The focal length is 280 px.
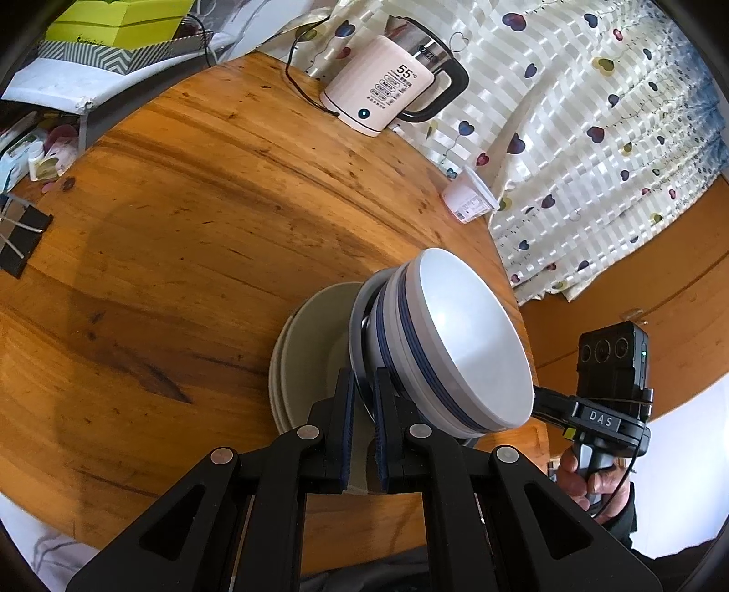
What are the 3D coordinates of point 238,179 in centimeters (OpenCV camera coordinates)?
(-11.1, -11.2, 21.4)

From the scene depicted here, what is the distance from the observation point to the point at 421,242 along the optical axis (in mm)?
381

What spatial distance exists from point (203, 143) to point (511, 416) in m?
0.318

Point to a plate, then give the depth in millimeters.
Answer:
(358, 328), 143 millimeters

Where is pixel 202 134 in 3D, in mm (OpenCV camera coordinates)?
(-157, -168, 205)

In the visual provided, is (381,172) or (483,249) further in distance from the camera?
(483,249)

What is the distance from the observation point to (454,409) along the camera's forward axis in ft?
0.378

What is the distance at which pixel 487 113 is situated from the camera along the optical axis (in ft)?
1.862

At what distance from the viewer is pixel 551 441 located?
854 millimetres

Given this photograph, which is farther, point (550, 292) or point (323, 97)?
point (550, 292)

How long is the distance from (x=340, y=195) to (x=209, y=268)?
7.32 inches

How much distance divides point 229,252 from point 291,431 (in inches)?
5.85

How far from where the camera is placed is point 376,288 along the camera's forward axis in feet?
0.514

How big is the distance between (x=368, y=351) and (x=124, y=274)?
154 mm

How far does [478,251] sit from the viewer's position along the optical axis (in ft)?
1.826

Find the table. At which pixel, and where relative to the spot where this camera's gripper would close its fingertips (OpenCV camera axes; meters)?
(182, 228), offset (-0.126, -0.089, 0.032)

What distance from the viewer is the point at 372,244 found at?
0.981ft

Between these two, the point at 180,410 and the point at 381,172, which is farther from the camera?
the point at 381,172

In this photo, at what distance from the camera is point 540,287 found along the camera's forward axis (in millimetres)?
1024

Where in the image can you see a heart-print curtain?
[592, 114]
